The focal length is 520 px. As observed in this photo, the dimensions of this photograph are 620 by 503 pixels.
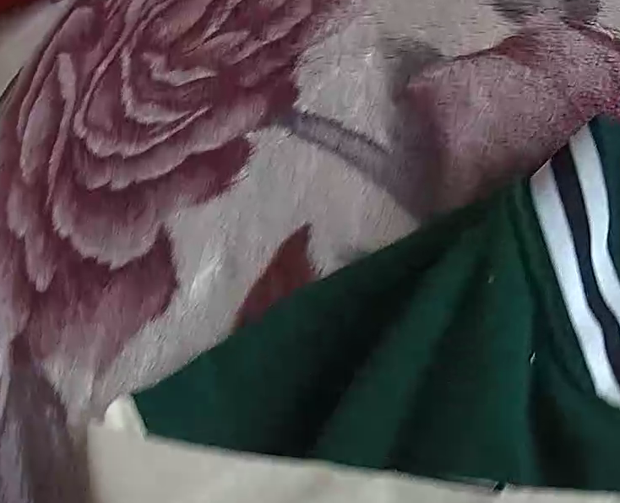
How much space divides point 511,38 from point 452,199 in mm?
135

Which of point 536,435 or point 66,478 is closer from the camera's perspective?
point 536,435

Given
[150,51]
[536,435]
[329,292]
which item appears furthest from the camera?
[150,51]

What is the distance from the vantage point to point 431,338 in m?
0.210

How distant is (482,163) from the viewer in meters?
0.271

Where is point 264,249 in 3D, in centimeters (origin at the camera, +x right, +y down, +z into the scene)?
(-2.6, -0.2, 29.7)

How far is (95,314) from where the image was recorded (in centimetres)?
32.6

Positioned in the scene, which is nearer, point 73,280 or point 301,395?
point 301,395

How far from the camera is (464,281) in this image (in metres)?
0.216

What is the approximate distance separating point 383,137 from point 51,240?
0.266 meters

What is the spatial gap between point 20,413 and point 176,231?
174 mm

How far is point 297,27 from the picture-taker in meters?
0.383

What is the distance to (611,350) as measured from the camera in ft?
0.608

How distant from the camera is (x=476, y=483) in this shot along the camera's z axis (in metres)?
0.181

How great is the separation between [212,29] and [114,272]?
8.96 inches

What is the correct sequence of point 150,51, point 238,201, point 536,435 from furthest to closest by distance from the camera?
point 150,51
point 238,201
point 536,435

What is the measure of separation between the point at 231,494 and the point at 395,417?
8.2 cm

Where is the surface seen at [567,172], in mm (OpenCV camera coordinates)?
(119, -42, 224)

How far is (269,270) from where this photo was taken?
0.947ft

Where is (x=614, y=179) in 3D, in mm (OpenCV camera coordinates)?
(146, -43, 224)

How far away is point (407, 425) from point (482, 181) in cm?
13.8

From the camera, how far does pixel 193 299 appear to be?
0.300m

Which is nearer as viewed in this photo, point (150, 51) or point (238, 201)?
point (238, 201)
